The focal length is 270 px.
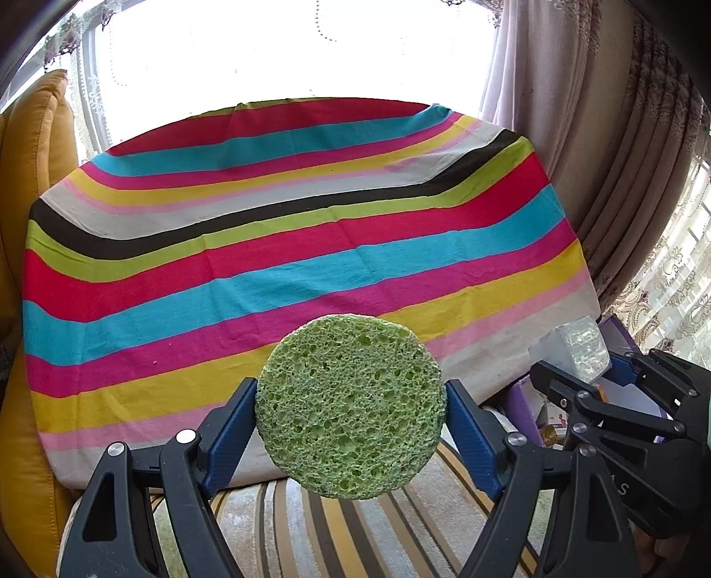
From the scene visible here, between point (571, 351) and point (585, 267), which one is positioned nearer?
point (571, 351)

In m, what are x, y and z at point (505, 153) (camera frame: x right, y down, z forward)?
(0.287, -0.285, 0.390)

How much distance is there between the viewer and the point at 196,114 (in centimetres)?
40.1

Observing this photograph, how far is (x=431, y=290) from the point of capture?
306 mm

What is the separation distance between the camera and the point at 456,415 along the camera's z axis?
95mm

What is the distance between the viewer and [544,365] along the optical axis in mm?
125

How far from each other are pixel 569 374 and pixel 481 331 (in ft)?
0.54

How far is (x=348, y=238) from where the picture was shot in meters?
0.35

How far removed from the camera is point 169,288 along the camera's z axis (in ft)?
0.94

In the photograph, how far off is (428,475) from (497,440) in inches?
3.79

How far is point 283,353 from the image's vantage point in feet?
0.35

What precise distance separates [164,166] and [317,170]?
0.33 m

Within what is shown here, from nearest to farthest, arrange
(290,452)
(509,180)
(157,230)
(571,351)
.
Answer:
(290,452) → (571,351) → (157,230) → (509,180)

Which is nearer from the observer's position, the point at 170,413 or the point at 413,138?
the point at 170,413

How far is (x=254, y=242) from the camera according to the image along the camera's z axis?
1.124 ft

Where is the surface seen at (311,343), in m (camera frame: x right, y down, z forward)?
(-0.016, 0.014, 0.109)

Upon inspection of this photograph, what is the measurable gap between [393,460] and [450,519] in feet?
0.24

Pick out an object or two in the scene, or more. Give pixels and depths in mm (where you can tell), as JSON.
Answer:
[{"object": "yellow chair", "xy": [31, 177]}, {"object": "round green sponge", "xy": [351, 414], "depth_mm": 99}]
